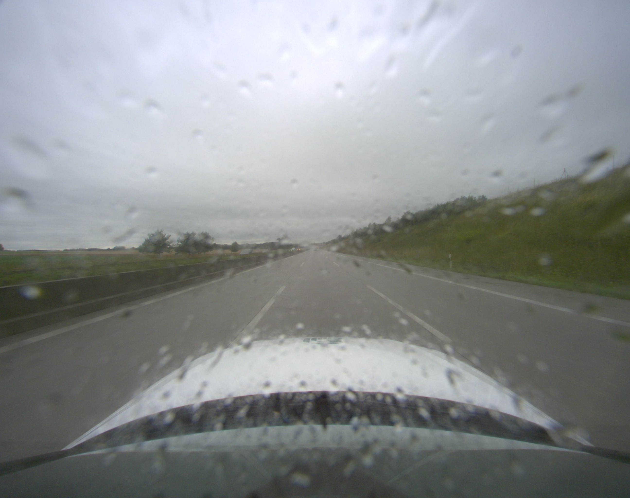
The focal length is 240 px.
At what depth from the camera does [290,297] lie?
298 inches

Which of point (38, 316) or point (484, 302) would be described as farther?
point (484, 302)

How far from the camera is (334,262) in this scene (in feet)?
87.3

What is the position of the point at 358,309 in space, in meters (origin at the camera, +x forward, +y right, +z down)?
(5.98, 1.00, 1.54)

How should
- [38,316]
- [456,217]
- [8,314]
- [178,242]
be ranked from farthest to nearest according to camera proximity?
[178,242], [456,217], [38,316], [8,314]

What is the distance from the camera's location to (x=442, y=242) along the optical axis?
96.5 ft

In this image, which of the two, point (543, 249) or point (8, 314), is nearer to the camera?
point (8, 314)

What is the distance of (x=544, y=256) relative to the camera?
1359 cm

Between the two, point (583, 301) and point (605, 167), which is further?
point (605, 167)

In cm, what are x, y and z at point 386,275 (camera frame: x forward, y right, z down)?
(1309, 374, 153)

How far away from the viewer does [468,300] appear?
6734 millimetres

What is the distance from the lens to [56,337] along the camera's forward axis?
4345 millimetres

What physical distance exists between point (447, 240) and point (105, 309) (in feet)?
103

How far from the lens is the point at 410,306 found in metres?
6.11

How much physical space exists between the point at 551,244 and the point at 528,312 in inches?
555

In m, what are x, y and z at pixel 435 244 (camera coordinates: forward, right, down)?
(30.14, 14.85, -0.32)

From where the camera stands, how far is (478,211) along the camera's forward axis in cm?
3533

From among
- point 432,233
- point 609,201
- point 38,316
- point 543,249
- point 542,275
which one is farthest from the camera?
point 432,233

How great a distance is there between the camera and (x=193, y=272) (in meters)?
11.2

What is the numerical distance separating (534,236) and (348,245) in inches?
1943

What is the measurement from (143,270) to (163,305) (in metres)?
2.54

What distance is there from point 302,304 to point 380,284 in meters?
4.65

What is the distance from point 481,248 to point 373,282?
15.8 m
